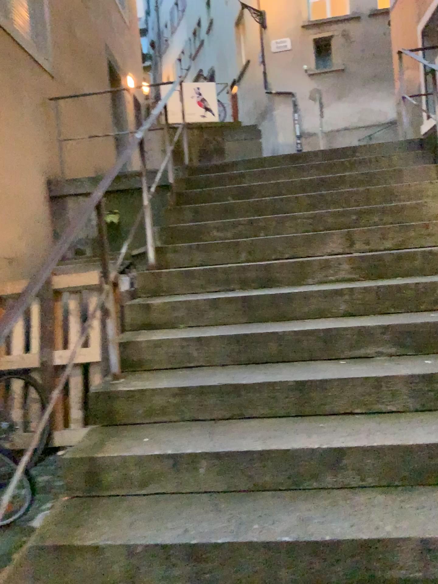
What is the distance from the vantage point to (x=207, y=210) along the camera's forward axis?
3.93 meters

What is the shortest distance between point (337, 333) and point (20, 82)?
3985 mm

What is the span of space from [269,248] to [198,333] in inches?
38.0

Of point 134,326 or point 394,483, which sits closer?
point 394,483

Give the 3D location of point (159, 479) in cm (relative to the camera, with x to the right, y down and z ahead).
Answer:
(-22, 74, 185)

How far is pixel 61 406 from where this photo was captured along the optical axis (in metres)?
3.43

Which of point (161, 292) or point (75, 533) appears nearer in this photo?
point (75, 533)

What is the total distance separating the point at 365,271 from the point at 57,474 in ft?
7.20

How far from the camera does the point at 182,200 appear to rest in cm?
419

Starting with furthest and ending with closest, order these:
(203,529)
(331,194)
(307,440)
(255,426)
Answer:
(331,194) > (255,426) > (307,440) > (203,529)

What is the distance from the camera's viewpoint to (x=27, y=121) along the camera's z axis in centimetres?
478

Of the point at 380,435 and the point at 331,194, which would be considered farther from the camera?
the point at 331,194

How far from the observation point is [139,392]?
86.1 inches

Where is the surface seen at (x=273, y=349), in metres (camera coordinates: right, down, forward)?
(0.28, 0.32, 2.44)

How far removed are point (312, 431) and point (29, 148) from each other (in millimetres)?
4141

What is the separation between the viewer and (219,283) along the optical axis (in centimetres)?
301

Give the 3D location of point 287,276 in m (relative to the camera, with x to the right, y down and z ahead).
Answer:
(0.43, -0.06, 2.97)

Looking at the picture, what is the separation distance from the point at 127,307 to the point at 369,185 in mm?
2366

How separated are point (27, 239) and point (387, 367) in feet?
11.6

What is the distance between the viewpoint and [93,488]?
74.0 inches

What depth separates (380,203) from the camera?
3.74 meters

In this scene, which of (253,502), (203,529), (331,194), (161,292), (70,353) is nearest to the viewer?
(203,529)

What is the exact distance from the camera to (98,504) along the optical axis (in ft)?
5.90
